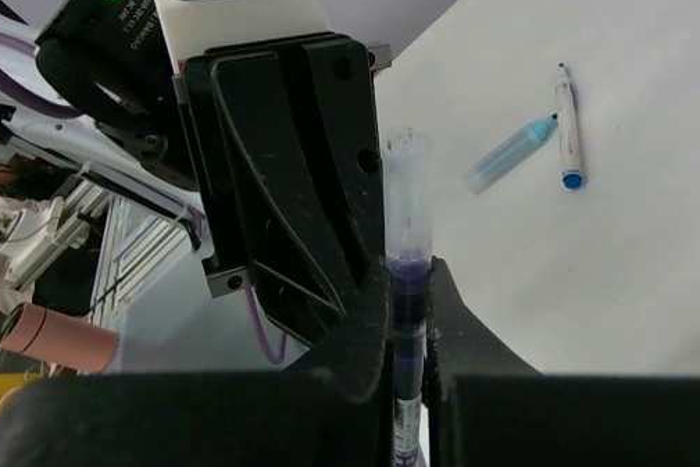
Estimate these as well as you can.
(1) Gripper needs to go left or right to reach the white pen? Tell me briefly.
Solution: Right for the white pen.
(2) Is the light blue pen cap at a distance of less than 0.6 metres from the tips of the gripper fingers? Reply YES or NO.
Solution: YES
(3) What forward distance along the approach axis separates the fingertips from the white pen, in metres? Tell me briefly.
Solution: The white pen is 0.271 metres ahead.
